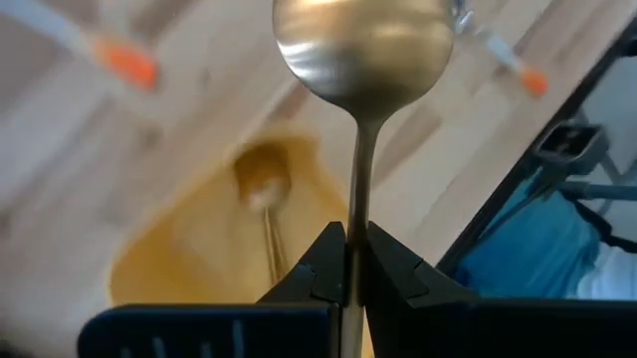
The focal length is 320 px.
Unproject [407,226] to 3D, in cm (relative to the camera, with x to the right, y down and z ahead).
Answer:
(8.5, 4.3, 31.4)

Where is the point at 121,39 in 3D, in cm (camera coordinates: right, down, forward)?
(-13.0, -9.3, 20.9)

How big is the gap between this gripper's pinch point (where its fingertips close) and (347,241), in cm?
1.9

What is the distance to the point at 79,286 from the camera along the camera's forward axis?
0.752ft

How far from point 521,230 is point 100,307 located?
405mm

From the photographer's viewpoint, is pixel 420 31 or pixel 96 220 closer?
pixel 420 31

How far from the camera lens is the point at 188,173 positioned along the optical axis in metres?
0.239

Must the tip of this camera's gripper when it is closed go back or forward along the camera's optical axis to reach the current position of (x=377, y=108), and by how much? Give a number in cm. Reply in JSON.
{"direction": "back", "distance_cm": 2.4}

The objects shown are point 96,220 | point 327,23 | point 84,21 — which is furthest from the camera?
point 96,220

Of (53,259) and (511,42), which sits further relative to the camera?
(511,42)

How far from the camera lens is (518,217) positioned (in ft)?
1.145

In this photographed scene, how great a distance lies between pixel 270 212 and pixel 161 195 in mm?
82

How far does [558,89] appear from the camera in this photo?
346 millimetres

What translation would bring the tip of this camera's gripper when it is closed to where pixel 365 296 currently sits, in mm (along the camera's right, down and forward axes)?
(2, 11, -26)

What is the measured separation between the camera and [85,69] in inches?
8.11

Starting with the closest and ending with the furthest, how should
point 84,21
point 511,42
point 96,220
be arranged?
point 84,21 < point 96,220 < point 511,42

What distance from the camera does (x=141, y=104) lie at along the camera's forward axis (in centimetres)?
22.1

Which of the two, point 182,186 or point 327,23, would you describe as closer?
point 327,23

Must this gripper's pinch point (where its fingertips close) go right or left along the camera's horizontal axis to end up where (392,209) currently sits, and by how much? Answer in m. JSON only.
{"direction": "right", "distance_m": 0.058}

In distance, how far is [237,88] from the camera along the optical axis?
239mm

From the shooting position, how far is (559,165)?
30.9 centimetres

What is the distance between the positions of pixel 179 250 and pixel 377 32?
0.227 metres

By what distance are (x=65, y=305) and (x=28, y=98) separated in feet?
0.472

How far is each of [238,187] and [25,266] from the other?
15.0 cm

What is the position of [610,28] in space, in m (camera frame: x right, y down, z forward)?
(0.321, -0.170, 0.354)

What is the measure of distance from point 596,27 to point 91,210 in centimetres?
51.3

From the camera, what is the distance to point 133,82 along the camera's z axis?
0.709 ft
